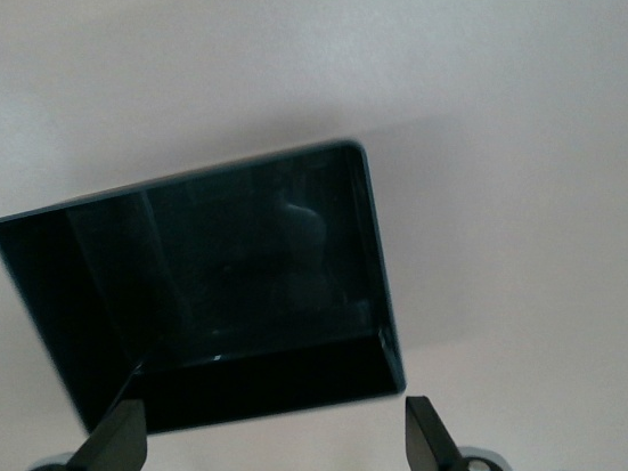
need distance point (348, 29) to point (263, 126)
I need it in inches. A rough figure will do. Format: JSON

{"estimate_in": 5}

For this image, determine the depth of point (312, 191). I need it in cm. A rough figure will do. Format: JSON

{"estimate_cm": 45}

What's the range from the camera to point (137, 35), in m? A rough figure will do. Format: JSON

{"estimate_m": 0.41}

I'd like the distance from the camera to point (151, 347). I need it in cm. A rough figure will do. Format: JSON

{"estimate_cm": 51}

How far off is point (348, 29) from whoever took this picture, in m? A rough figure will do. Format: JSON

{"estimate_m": 0.40}

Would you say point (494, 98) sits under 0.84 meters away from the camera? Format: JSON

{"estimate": true}

